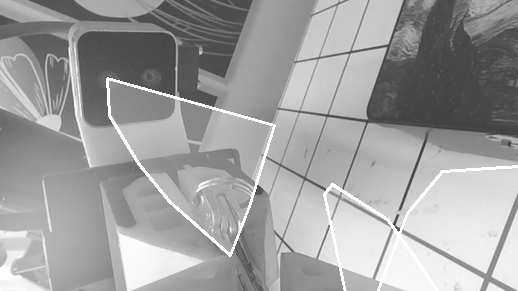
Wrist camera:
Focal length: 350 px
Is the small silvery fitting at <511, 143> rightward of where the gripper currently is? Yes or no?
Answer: Yes.
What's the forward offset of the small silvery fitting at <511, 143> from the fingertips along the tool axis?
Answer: 101 mm.
